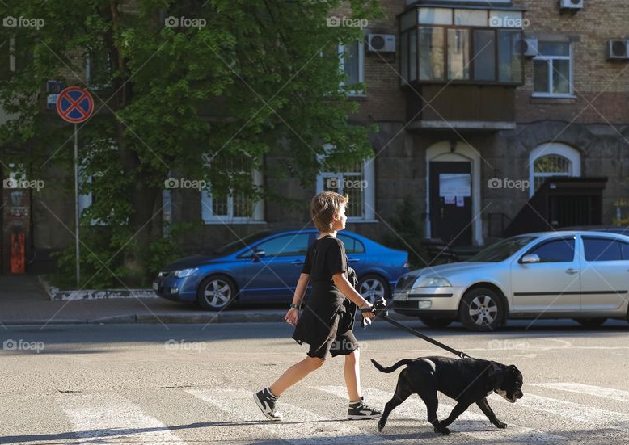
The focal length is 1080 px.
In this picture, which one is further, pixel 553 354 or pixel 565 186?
pixel 565 186

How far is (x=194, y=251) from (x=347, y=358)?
19603 millimetres

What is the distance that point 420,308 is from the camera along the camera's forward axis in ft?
52.0

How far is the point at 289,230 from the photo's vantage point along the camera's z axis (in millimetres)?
19636

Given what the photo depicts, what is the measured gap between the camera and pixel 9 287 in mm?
23081

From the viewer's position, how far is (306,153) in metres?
21.5

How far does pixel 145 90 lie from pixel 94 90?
6.20ft

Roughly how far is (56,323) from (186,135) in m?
4.46

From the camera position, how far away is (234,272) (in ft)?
62.2

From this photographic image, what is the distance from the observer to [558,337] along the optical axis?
49.5 feet

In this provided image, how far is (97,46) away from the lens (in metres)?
20.8

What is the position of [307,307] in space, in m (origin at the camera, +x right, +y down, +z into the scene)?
(-0.05, 0.61, 7.77)

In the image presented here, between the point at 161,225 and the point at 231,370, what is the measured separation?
11.4m

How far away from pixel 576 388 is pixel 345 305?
3.13 metres

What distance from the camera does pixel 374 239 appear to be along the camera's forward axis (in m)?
28.7

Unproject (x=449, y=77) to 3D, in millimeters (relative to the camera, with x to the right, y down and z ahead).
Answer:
(3499, -3783, 27930)

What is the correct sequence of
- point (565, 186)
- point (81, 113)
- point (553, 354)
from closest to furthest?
point (553, 354) → point (81, 113) → point (565, 186)

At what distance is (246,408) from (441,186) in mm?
21501

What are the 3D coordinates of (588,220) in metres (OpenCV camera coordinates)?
(7.29, -0.06, 28.58)

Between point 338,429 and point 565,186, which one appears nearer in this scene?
point 338,429

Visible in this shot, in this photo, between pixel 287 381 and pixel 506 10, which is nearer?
pixel 287 381

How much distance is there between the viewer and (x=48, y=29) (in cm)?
2036

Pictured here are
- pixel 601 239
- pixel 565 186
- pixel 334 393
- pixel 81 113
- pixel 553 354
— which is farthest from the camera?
pixel 565 186
